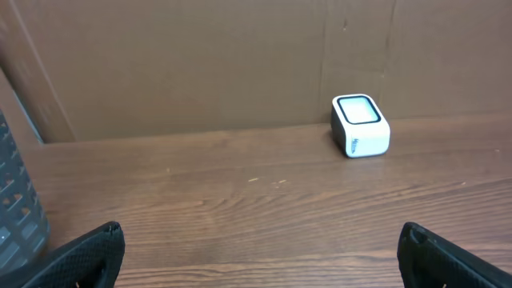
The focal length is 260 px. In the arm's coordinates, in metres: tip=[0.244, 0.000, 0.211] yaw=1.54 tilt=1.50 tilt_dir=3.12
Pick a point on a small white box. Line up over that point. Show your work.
Small white box: at (362, 131)
Spot straight below the gripper: below the picture
Offset right in the picture ≈ 0.193 m
Offset up in the picture ≈ 0.375 m
Picture right, in the arm's axes = (cos(yaw), sin(yaw)) = (cos(1.54), sin(1.54)) = (0.031, 1.000)
Picture up, in the arm's axes = (-sin(yaw), cos(yaw)) = (-1.000, 0.031)
Move = offset right × picture right + offset up × picture up = 0.193 × (0.031, 1.000) + 0.375 × (-1.000, 0.031) = (-0.369, 0.205) m
New position = tip + move = (0.244, 0.000) + (-0.369, 0.205) = (-0.125, 0.205) m
Length of the move = √((-0.369)² + 0.205²) = 0.422 m
Lined up already (within 0.02 m)? 0.422 ≥ 0.02, so no
